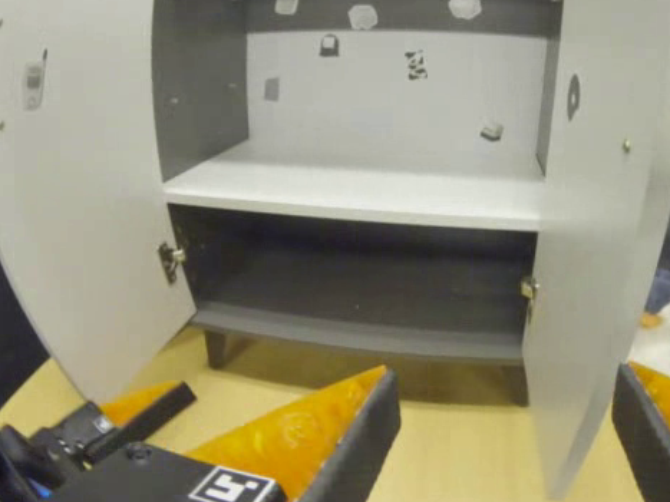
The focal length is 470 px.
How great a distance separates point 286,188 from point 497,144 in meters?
0.371

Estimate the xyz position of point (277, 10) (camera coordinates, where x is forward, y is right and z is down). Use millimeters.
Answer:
(695, -132, -450)

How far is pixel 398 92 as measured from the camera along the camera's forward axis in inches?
28.34

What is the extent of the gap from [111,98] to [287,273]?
437mm

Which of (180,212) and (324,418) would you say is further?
(180,212)

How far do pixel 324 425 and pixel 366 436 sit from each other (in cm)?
1.2

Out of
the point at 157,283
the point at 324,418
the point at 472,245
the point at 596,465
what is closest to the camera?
the point at 324,418

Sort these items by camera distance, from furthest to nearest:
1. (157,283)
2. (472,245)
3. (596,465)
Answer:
(472,245)
(157,283)
(596,465)

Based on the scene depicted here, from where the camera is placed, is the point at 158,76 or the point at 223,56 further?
the point at 223,56

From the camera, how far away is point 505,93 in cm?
66.7

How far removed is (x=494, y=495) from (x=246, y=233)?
655 millimetres

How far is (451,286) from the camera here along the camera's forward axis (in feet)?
2.365

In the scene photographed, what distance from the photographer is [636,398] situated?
0.362 feet

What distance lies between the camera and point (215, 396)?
2.385ft

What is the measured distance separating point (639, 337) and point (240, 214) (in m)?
0.716

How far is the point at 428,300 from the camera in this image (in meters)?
0.695

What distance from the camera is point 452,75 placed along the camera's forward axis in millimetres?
678

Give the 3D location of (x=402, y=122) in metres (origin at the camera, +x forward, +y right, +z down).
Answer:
(0.744, 0.107, -0.244)

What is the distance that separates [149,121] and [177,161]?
0.314 feet

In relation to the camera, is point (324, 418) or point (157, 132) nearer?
point (324, 418)

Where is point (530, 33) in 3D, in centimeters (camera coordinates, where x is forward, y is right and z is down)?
(60.2, 28.7, -39.1)

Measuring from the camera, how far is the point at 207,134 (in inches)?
27.45

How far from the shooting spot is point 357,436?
118 mm
